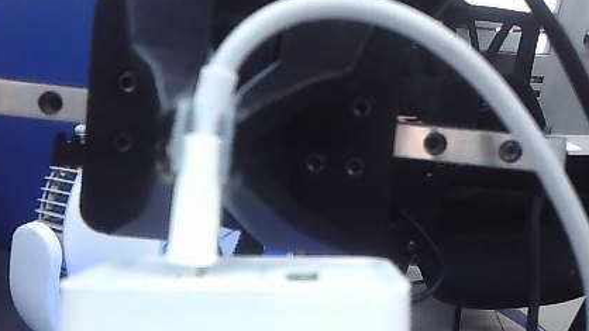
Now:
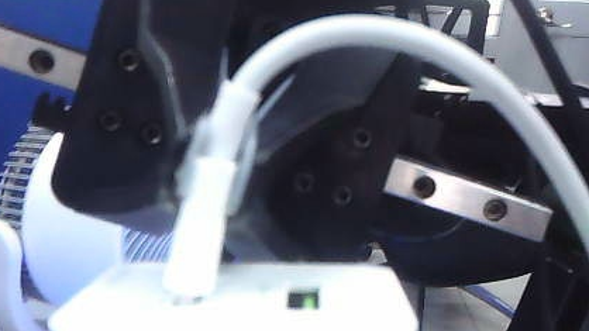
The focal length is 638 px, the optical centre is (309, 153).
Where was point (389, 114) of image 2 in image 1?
moved
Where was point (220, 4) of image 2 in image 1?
moved
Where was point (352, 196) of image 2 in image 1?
moved
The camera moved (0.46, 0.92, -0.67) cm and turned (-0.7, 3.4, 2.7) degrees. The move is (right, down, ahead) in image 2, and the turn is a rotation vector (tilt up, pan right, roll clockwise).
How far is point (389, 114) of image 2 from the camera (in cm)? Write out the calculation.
Same point in image 1: it moved, so can't triangulate
Depth by eye ≈ 15.9 cm
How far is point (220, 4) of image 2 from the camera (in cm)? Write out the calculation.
Same point in image 1: it moved, so can't triangulate
Depth by eye ≈ 15.3 cm
